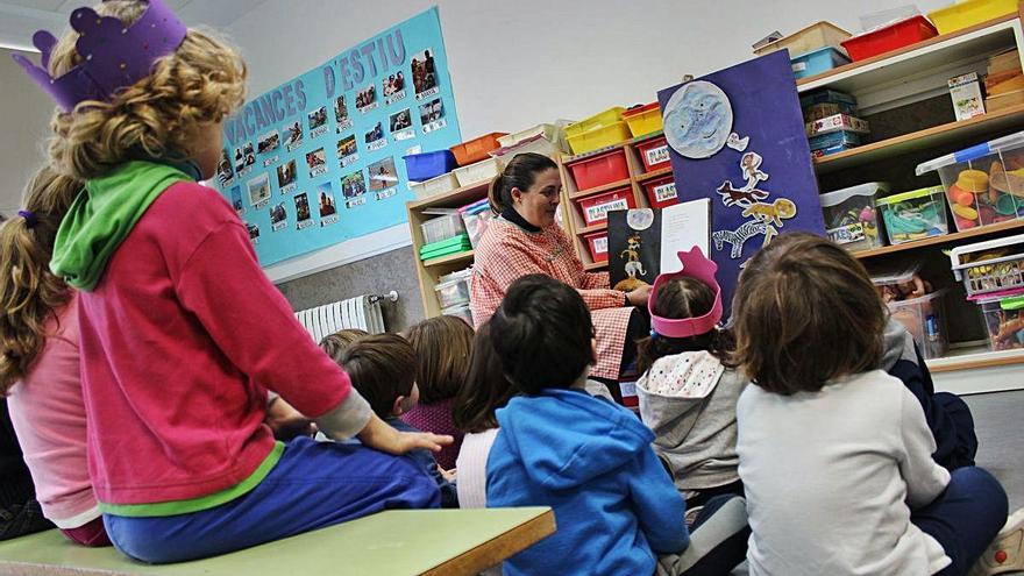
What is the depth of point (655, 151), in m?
3.568
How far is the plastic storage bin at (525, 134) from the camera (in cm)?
387.9
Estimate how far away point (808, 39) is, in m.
3.096
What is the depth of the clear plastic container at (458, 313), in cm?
432.4
